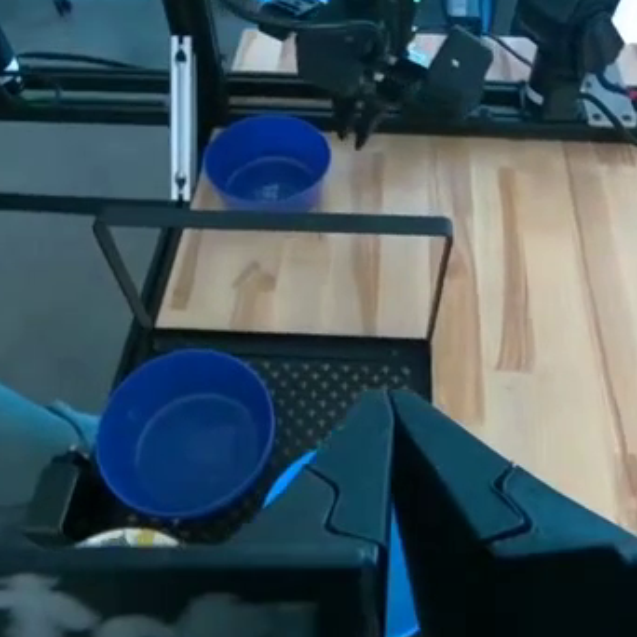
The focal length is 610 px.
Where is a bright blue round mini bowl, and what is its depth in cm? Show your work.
Pixel: (265, 162)
Endpoints: (203, 163), (328, 163)
Size in the image = 328 - 203 = 125 px
Actual size ≈ 11.9 cm
Depth = focal length * actual size / size in the image = 610 * 11.9 / 125 = 58.1 cm
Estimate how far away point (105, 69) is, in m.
0.682
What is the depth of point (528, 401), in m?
0.473
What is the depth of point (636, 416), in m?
0.464
